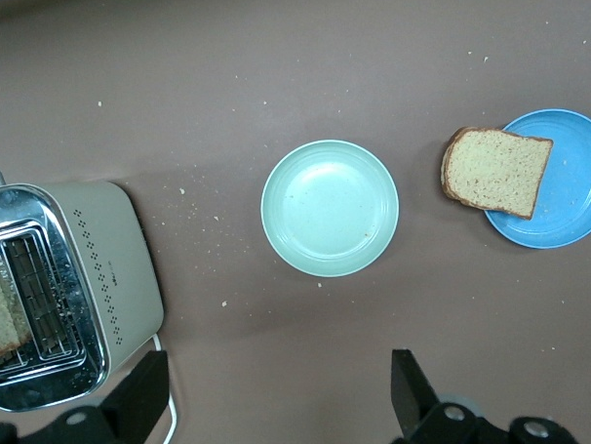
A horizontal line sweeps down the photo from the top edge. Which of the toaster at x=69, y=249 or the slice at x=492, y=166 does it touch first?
the slice
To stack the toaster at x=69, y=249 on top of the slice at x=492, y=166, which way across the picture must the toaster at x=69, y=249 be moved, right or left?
right
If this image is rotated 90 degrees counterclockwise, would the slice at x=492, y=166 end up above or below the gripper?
above
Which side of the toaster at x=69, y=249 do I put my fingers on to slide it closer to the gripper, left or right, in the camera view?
left
